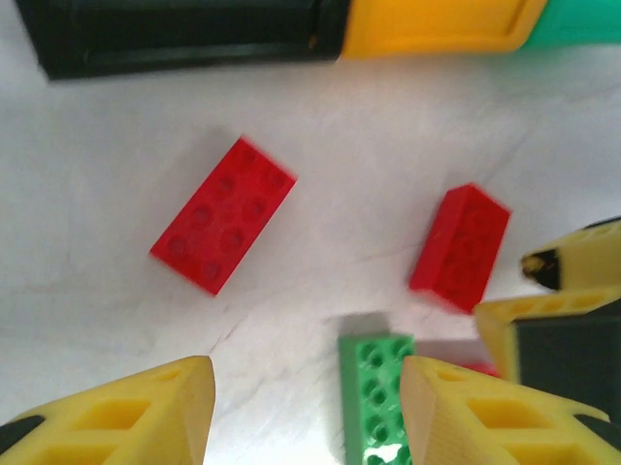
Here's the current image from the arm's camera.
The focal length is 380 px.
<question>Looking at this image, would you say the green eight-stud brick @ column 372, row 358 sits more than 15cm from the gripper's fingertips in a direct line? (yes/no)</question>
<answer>No</answer>
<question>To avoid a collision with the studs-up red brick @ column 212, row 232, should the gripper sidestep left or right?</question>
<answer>Right</answer>
